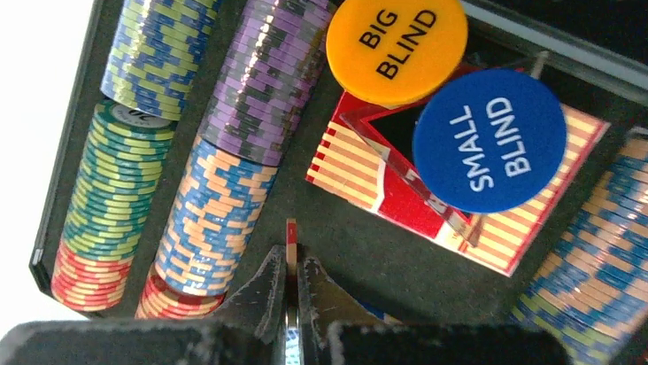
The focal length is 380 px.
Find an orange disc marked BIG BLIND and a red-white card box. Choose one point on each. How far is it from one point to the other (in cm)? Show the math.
Orange disc marked BIG BLIND: pixel (397, 44), depth ~ 13.3 cm
Red-white card box: pixel (527, 236), depth ~ 14.4 cm
Gap in the image plane ~ 8.6 cm
Depth gap = 14.4 - 13.3 = 1.1 cm
Straight-line distance = sqrt(gap in the image plane**2 + depth gap**2) = sqrt(8.6**2 + 1.1**2) = 8.7 cm
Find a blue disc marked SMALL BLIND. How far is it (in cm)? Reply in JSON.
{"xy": [489, 142], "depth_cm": 12.8}
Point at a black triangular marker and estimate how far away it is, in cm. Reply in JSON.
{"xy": [394, 128], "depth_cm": 14.0}
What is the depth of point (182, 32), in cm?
15.4
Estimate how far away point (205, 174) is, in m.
0.157
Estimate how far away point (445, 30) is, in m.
0.129
